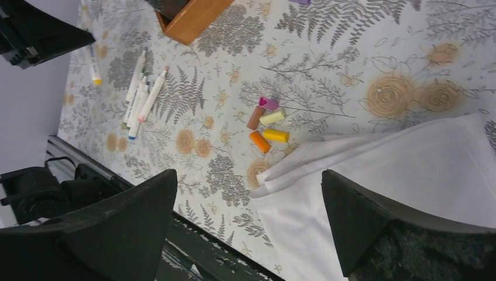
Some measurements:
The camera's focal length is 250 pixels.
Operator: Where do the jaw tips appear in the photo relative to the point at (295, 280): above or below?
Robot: In the photo, the jaw tips are above the point at (295, 280).
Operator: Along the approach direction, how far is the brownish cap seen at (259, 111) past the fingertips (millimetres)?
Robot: In the gripper's forward direction, the gap from the tips to the brownish cap seen at (259, 111) measures 156 millimetres.
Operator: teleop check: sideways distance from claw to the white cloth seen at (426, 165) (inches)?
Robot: I need to move sideways to line up with the white cloth seen at (426, 165), and the move is 5.7 inches right.
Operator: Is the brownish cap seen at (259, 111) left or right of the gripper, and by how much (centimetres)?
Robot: In the left-right direction, the brownish cap seen at (259, 111) is displaced from the claw by 1.2 centimetres right.
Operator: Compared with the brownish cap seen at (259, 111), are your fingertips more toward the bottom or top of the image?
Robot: The fingertips are nearer the bottom of the image than the brownish cap seen at (259, 111).
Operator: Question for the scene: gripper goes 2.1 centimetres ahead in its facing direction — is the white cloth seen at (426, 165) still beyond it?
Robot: yes
